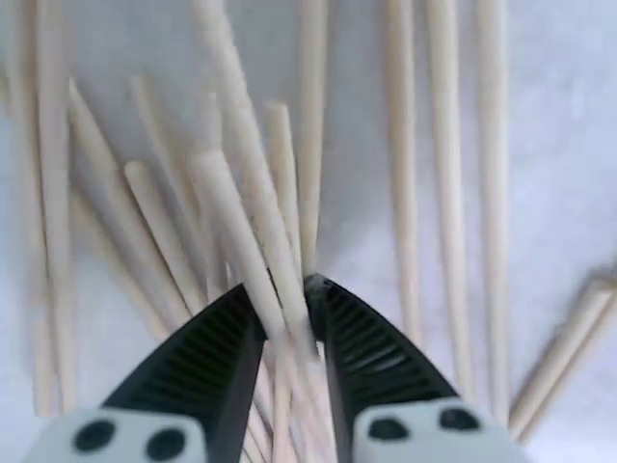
The distance from the camera to point (421, 209) comes out to 12.0 cm.
Looking through the camera, point (216, 178) is about 11.1 cm away.
The camera sees point (162, 447) at a depth of 7.3 cm.
In this image, the depth of point (166, 112) is roughly 10.8 cm.
